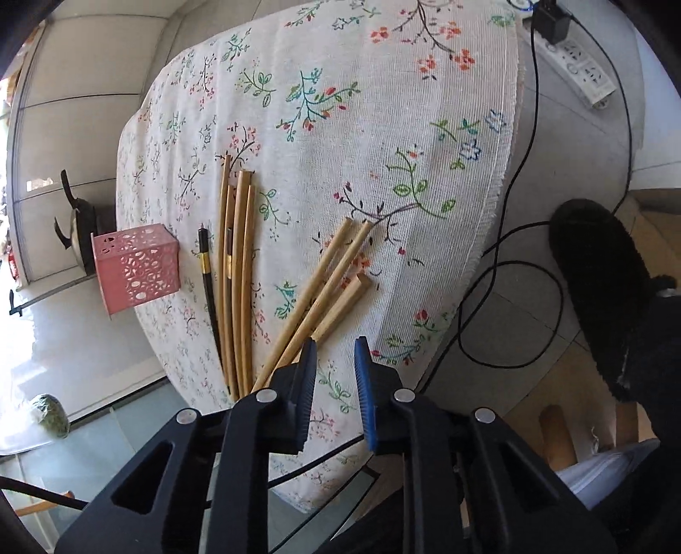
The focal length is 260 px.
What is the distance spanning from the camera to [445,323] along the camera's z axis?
0.12 m

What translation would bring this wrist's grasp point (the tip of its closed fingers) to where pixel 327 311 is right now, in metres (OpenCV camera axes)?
(-0.006, -0.019, 0.022)

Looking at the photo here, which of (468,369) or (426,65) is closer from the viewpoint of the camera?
(426,65)

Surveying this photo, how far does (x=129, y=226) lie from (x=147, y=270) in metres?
0.25

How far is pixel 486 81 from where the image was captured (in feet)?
0.23

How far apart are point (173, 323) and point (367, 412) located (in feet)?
1.21

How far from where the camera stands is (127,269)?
209 mm

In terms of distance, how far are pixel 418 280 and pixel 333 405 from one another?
0.11 meters

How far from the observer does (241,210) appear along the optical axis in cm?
17.0

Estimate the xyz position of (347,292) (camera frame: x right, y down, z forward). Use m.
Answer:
(0.006, 0.006, 0.137)

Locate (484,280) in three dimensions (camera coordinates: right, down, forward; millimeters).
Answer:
(210, -2, 328)

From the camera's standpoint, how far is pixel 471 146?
0.286ft

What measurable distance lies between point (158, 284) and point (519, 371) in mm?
518

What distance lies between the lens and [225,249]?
0.19 m

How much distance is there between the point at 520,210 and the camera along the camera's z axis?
0.900 ft

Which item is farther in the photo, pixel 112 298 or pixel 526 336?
pixel 526 336

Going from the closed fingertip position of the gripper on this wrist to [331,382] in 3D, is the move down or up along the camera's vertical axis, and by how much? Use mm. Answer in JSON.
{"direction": "down", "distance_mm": 32}

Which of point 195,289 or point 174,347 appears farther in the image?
point 174,347

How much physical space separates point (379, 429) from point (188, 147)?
26.8 cm

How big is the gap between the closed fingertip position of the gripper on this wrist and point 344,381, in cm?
4.0

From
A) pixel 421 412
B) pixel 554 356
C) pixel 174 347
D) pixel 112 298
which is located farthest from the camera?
pixel 174 347

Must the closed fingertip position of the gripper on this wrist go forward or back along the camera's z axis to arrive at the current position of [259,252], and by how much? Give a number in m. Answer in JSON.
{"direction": "forward", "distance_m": 0.046}

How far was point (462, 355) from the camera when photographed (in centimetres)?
37.3

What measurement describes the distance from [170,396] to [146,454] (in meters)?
0.61

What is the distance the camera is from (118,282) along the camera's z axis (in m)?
0.20

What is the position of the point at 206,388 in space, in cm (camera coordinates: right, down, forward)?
(-19.1, 15.7, 33.0)

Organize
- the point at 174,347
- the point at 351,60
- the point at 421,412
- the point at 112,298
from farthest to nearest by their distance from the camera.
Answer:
the point at 174,347 > the point at 112,298 > the point at 351,60 > the point at 421,412
